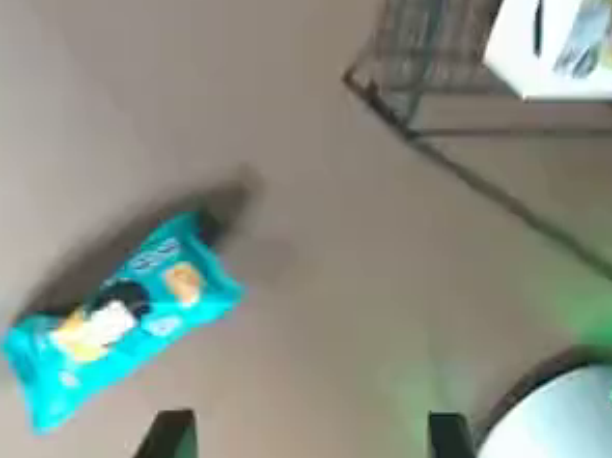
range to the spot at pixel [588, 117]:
47.6 cm
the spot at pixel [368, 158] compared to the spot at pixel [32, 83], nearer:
the spot at pixel [32, 83]
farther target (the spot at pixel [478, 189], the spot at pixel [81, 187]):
the spot at pixel [478, 189]
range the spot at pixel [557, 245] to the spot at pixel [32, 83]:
34.9 cm
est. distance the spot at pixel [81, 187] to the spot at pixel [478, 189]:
22.9 cm
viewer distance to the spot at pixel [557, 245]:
53.5 cm
